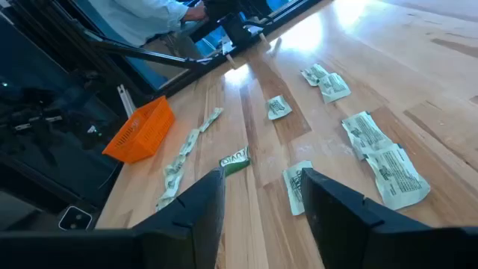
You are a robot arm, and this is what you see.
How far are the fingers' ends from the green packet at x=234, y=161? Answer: 22.4 centimetres.
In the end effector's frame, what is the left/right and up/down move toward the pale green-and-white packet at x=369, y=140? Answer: Right by 11.7 centimetres, then down by 3.5 centimetres.
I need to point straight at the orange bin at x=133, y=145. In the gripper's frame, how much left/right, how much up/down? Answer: Left by 22.6 centimetres, then down by 13.0 centimetres.
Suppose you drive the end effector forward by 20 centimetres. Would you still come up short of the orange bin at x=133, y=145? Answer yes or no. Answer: Yes.
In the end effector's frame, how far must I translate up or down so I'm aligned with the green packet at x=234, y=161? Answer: Down by 9.5 centimetres.
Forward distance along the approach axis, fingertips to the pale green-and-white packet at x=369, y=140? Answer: 13.1 centimetres.
